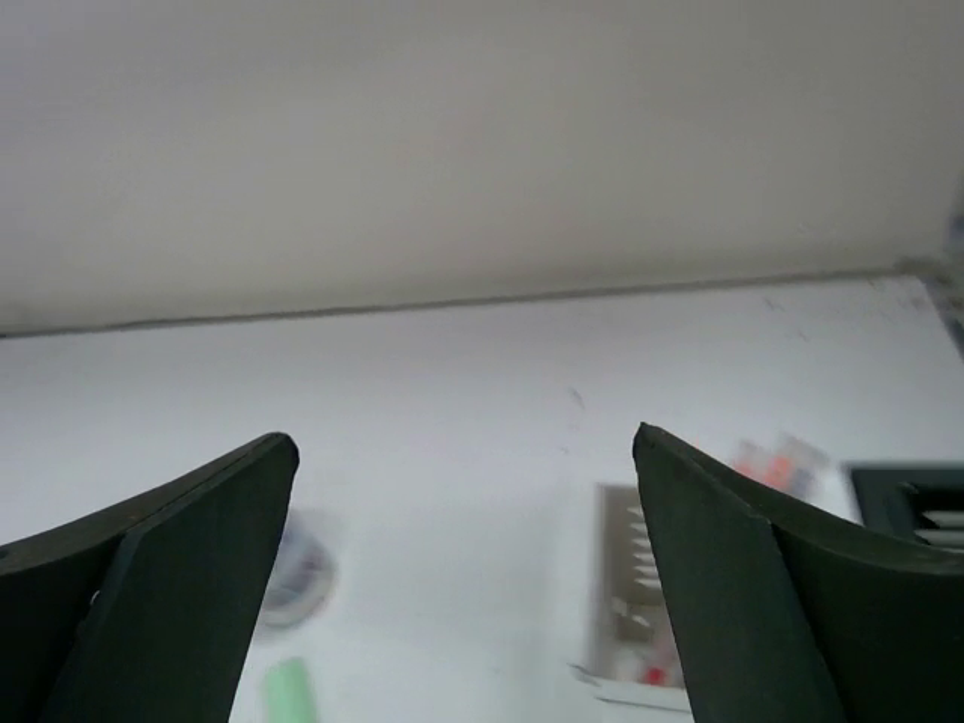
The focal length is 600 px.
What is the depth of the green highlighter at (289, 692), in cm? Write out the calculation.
Physical size ~ 2.8 cm
Edges: (264, 697), (310, 689)
Size in pixels = sqrt((310 - 264)**2 + (697 - 689)**2) = 47 px
Distance from the camera = focal length * physical size / size in pixels = 600 * 2.8 / 47 = 35.7 cm
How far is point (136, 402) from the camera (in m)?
0.584
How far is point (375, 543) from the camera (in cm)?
39.8
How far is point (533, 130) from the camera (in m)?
0.462
